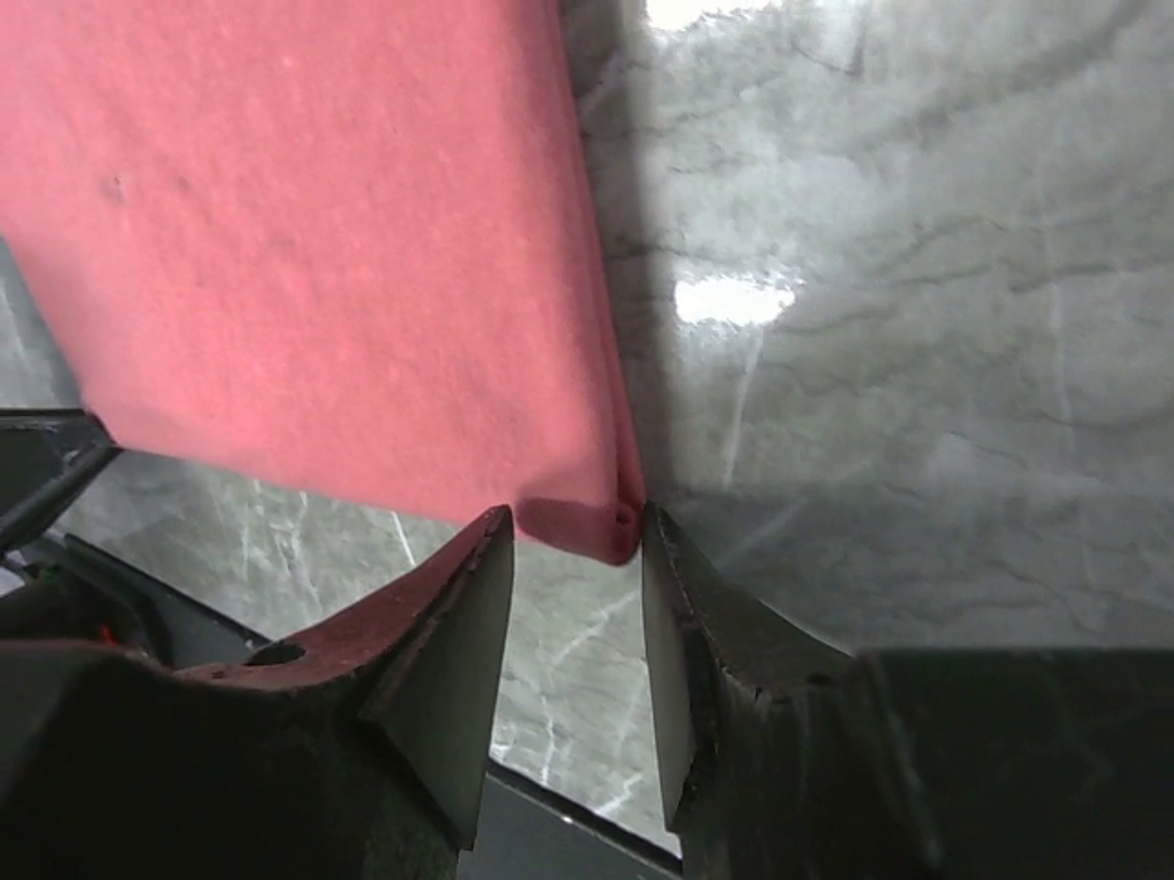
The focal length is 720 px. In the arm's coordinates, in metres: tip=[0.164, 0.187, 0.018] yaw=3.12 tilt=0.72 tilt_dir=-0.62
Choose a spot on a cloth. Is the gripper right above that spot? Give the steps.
Cloth: at (299, 228)
Where the gripper would land: (576, 525)
Error right in the picture ≈ -0.073 m
Error up in the picture ≈ 0.052 m
Picture right, in the arm's axes = (cos(yaw), sin(yaw)) = (cos(3.12), sin(3.12)) = (-1.000, 0.022)
Picture up, in the arm's axes = (-sin(yaw), cos(yaw)) = (-0.022, -1.000)
Move = error right × picture right + error up × picture up = -0.073 × (-1.000, 0.022) + 0.052 × (-0.022, -1.000) = (0.072, -0.054) m
New position = tip + move = (0.164, 0.187) + (0.072, -0.054) = (0.236, 0.133) m
Length of the move = √(0.072² + (-0.054)²) = 0.090 m
Lined up (within 0.02 m)? 0.090 ≥ 0.02, so no
